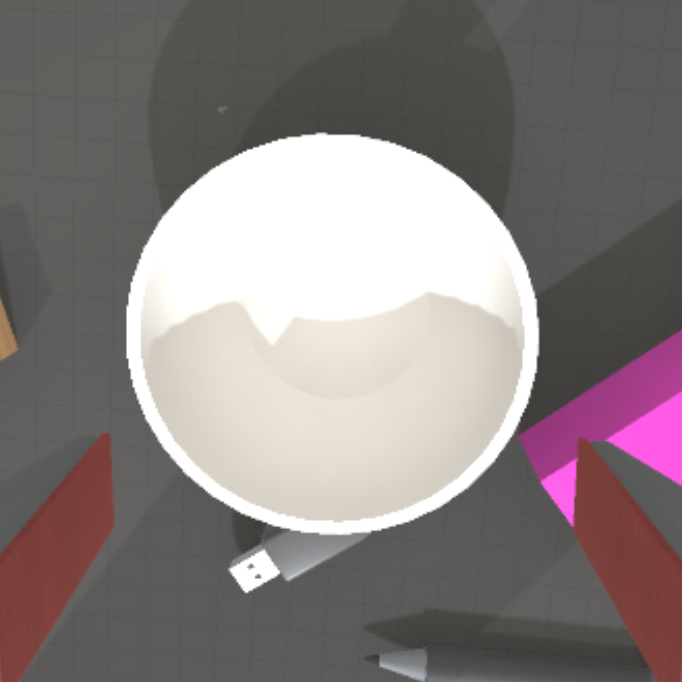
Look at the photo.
which nearer the spot at (222, 27) vs the pen located at (527, 676) - The spot at (222, 27)
which nearer the spot at (324, 629) vs the spot at (235, 137) - The spot at (235, 137)
which nearer the spot at (173, 436) vs the plug located at (289, 554) - The spot at (173, 436)
the bowl located at (332, 334) range from camera - 196 mm
the plug located at (289, 554)–the spot at (392, 440) distance - 43 mm
